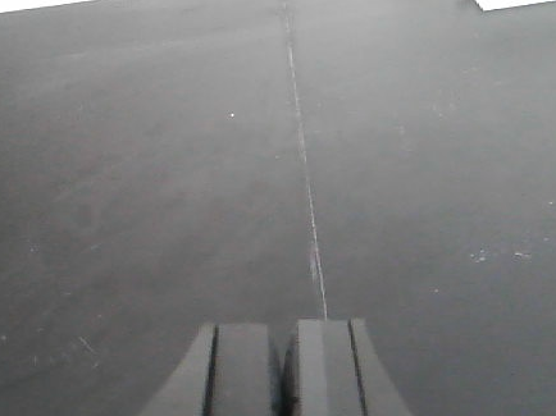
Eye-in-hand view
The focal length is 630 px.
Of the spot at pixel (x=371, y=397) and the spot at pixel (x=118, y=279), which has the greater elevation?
It's the spot at pixel (x=371, y=397).
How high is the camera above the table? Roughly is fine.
It's 219 mm up.
